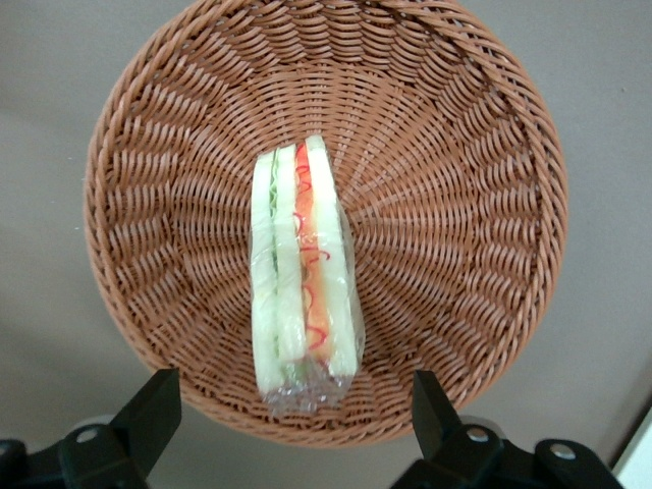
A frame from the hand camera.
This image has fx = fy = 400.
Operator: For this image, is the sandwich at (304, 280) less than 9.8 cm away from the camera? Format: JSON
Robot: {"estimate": false}
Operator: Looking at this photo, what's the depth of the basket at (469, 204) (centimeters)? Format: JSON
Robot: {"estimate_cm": 26.8}
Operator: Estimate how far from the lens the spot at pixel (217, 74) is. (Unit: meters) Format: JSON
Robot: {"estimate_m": 0.250}
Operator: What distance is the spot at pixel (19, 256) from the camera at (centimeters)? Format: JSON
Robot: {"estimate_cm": 31.2}
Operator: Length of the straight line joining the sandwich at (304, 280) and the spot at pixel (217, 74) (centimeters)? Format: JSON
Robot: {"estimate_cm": 15.0}
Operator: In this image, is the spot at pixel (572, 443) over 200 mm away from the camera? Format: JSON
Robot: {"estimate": false}
